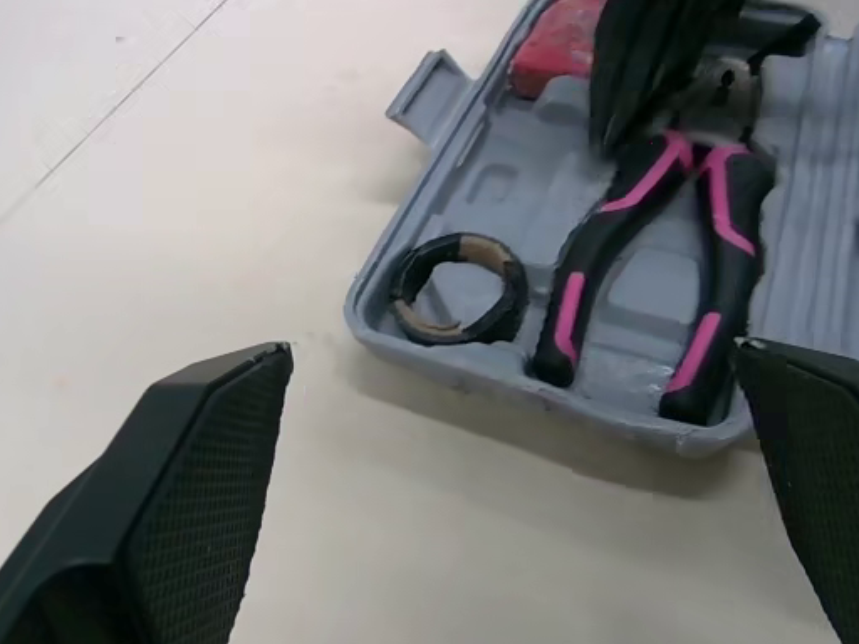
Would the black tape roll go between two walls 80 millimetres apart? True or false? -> true
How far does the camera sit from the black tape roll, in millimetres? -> 225 millimetres
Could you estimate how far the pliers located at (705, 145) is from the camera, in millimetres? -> 228 millimetres
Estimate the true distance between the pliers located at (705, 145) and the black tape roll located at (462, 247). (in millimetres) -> 92 millimetres
